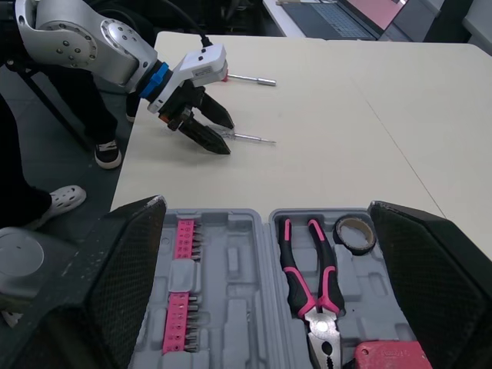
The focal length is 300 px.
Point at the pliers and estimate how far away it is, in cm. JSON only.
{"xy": [324, 334], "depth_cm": 24.0}
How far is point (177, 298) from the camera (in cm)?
25.4
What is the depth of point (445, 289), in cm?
6.5
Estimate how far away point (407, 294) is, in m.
0.080
